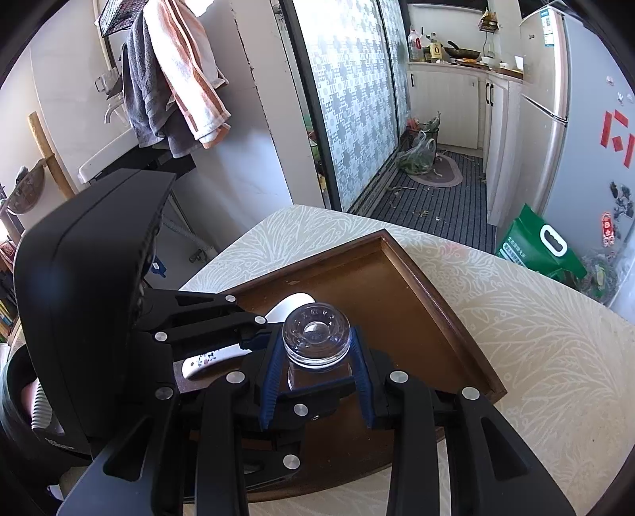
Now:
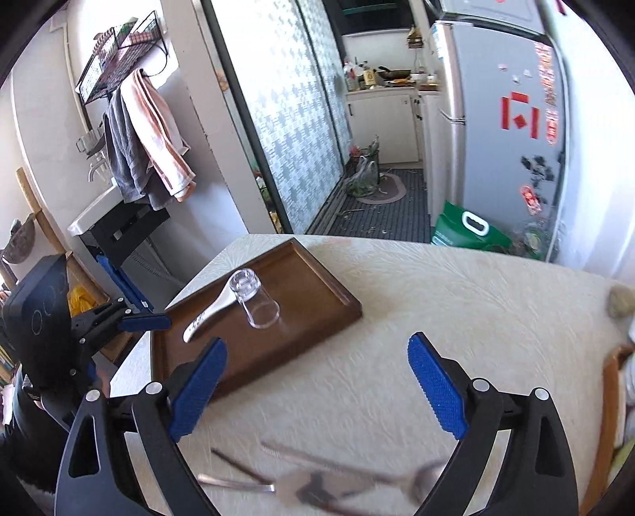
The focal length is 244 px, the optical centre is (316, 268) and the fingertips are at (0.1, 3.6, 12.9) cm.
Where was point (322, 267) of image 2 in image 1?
[436, 295]
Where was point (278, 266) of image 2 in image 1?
[355, 273]
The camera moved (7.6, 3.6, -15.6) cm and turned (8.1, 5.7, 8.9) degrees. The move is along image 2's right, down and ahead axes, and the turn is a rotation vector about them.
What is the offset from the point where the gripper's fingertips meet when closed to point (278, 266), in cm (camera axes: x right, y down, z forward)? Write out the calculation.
Same point in image 1: (355, 273)
Lens distortion: small
With the camera's turn undone = (355, 273) rotated by (-8.1, -5.7, -8.9) degrees = (334, 303)
Disparity in x = 334 - 278 = 56 px
Pixels from centre = 334 - 316 = 18 px
Depth = (focal length * move right - pixels from centre * move ahead) / disparity = (244 * 7.6 - 18 * (-15.6)) / 56 = (1854.4 - (-280.8)) / 56 = 2135.2 / 56 = 38.1 cm
Right of the camera = (x - centre x) * depth / focal length = (278 - 316) * 38.1 / 244 = -5.9 cm
Down from the camera = (y - centre y) * depth / focal length = (266 - 268) * 38.1 / 244 = -0.3 cm
From the fingertips = (right, down, depth) - fingertips = (-5.9, -0.3, 38.1) - (0.1, 3.6, 12.9) = (-6.0, -3.9, 25.2) cm
Is that point where the fingertips would close? no
